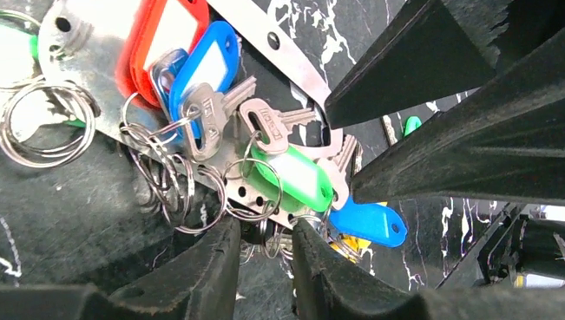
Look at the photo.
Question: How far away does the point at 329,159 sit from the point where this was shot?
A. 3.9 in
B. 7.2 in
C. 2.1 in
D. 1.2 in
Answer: B

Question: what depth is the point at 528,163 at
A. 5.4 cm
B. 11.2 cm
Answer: B

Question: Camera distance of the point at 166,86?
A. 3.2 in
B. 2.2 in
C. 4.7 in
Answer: C

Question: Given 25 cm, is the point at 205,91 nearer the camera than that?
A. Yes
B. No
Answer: A

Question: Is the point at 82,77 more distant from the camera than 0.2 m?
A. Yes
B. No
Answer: B

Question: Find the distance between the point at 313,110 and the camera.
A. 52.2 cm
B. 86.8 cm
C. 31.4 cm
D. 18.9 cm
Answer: D

